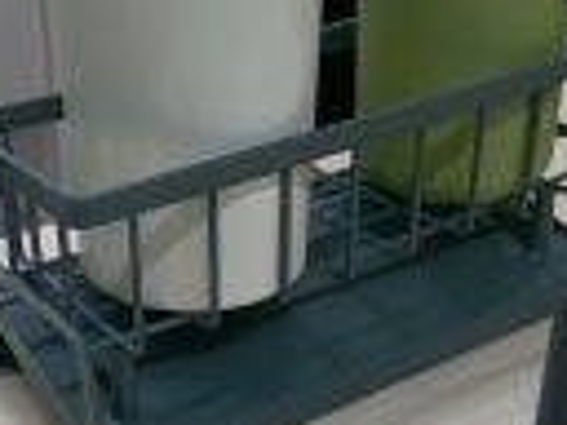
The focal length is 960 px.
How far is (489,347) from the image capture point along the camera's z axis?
379mm

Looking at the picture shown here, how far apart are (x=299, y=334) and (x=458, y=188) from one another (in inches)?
3.26

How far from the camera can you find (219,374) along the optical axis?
320 mm

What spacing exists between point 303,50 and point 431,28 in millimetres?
72

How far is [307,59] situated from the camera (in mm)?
293

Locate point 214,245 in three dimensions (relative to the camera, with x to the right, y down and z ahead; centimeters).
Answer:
(-2.0, 1.0, 28.4)

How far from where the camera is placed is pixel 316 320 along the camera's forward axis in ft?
1.149

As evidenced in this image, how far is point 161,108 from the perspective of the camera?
0.272 metres

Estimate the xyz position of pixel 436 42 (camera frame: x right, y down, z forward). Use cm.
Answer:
(4.8, -5.7, 34.8)

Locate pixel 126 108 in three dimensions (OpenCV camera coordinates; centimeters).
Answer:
(-4.5, -3.0, 27.4)

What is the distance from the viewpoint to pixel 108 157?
283 mm

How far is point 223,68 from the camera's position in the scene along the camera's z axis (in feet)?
0.892

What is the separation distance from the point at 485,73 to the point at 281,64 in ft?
0.310

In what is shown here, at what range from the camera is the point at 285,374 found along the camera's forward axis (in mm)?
327

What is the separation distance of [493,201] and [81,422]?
0.598 ft

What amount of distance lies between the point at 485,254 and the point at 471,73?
8.2 cm

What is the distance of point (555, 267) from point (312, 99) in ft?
0.484

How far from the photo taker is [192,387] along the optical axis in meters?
0.313
